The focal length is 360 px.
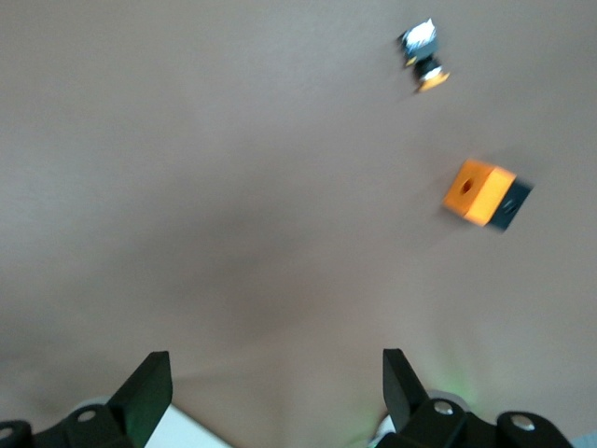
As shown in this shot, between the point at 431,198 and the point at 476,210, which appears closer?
the point at 476,210

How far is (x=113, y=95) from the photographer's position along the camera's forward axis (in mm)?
472

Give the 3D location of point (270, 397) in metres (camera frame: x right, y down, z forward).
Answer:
(-0.055, 0.310, 0.649)

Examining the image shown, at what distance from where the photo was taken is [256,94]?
1.585 ft

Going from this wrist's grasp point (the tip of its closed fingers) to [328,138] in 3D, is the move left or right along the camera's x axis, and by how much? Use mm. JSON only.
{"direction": "right", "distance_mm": 50}

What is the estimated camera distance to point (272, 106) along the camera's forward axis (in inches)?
19.26

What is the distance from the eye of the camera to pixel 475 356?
2.127 ft

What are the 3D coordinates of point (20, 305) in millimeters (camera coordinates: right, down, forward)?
(-440, 126, 561)

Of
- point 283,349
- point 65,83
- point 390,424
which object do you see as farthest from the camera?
point 390,424

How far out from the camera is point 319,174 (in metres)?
0.523

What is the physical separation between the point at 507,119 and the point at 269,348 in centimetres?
51.4

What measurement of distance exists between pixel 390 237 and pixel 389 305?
0.122 meters

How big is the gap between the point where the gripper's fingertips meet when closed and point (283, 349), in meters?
0.479

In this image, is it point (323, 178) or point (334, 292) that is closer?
point (323, 178)

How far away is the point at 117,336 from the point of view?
23.20 inches

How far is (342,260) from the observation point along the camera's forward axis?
1.870 feet

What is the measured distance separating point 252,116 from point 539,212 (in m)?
0.466

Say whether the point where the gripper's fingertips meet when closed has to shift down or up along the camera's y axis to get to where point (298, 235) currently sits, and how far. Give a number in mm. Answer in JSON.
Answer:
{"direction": "up", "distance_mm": 44}

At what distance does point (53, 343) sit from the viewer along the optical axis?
58.6 centimetres

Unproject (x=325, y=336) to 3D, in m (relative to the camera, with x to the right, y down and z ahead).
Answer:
(0.042, 0.189, 0.614)

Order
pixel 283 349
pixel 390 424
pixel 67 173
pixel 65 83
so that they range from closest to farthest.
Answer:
pixel 65 83 < pixel 67 173 < pixel 283 349 < pixel 390 424

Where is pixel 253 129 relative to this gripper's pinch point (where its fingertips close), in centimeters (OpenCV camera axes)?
(-5.5, -19.2, 33.4)

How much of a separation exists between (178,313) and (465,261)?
0.473m

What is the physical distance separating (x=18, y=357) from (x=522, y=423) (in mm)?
740

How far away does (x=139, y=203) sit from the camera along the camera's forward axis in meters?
0.521

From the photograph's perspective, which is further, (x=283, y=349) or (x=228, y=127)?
(x=283, y=349)

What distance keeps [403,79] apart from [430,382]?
52.6 centimetres
